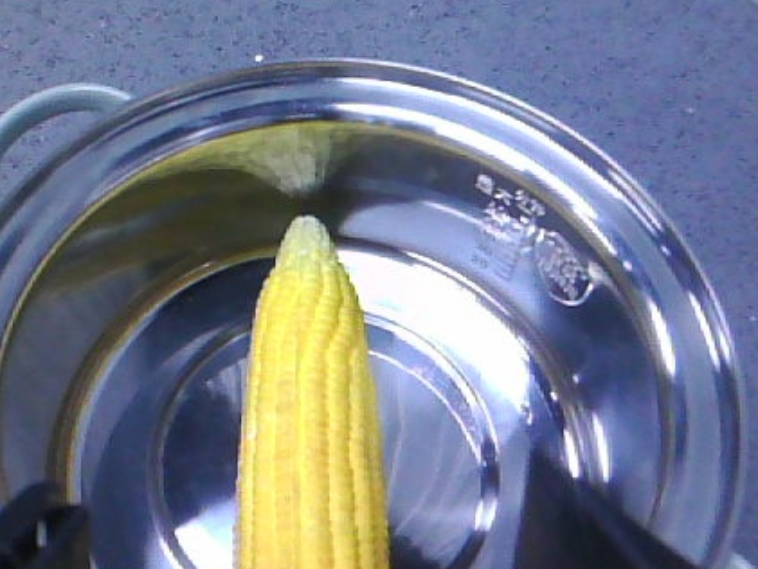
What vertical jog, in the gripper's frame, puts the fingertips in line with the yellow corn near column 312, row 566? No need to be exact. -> It's 0.10 meters down in the gripper's frame.
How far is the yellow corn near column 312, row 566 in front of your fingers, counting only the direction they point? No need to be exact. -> 0.13 meters ahead.
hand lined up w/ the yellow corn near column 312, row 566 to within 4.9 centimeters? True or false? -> False
